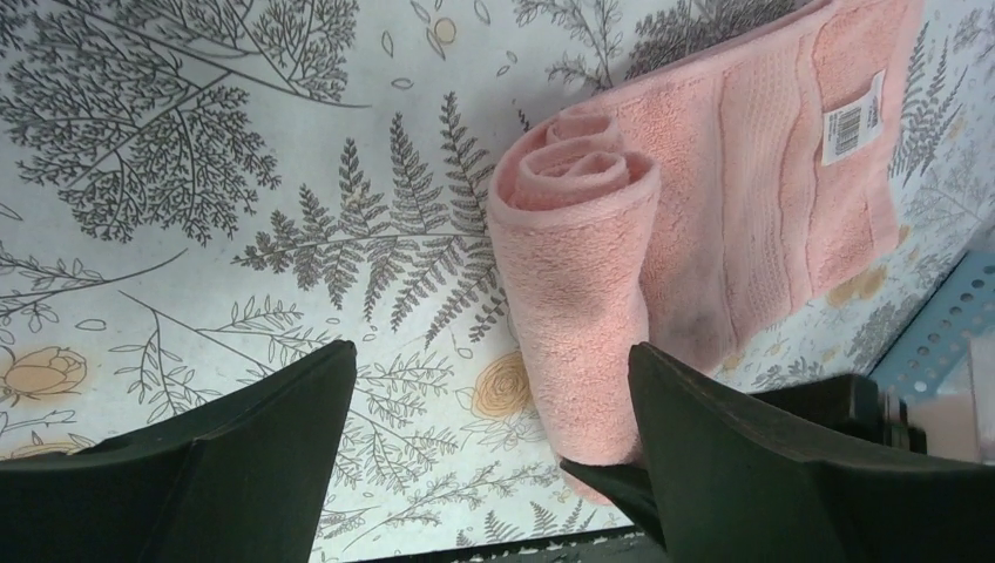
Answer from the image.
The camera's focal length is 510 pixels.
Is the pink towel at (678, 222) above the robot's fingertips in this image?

Yes

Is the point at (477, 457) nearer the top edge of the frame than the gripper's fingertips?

No

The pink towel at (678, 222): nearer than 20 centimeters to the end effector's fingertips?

Yes

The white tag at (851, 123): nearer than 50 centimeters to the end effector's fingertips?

Yes

